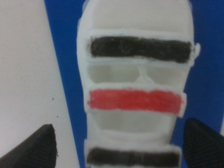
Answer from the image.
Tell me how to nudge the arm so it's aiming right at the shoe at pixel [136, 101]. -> 0.3 cm to the right, then 3.4 cm up
